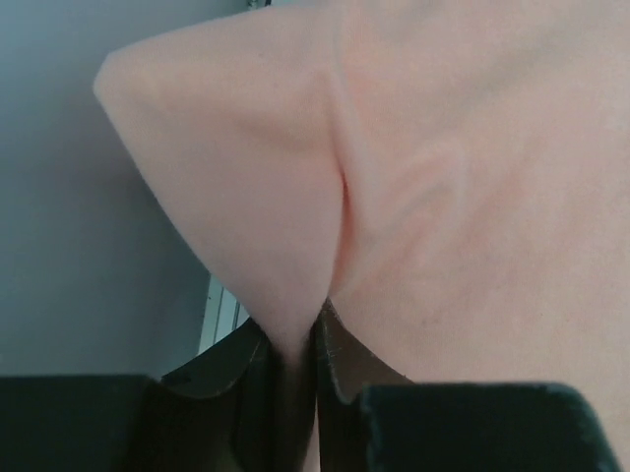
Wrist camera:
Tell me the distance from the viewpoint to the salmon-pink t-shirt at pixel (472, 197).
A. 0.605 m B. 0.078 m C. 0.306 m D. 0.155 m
D
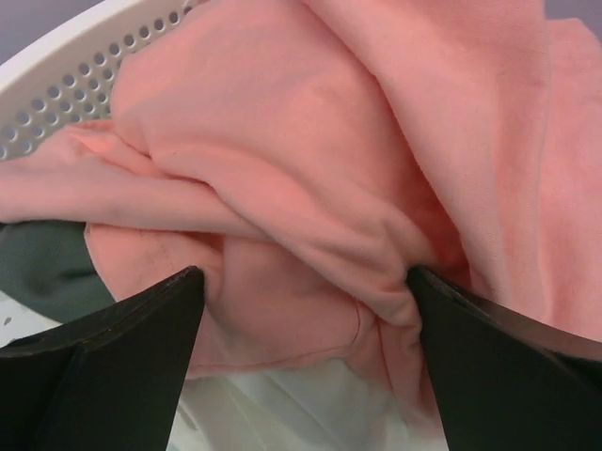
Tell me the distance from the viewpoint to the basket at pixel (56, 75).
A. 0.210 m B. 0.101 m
A
